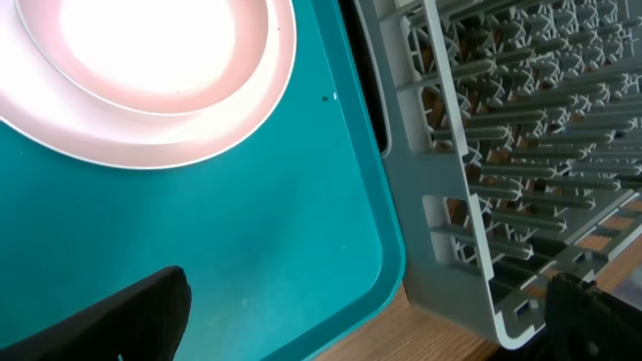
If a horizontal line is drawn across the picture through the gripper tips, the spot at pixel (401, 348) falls below it.
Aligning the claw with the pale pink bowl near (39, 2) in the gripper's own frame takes 18.6 cm to the left and 5.7 cm up.
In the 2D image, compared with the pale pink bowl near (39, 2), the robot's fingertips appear lower.
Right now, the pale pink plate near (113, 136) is 21.1 cm from the gripper tips.
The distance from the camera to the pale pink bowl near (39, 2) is 20.9 cm.
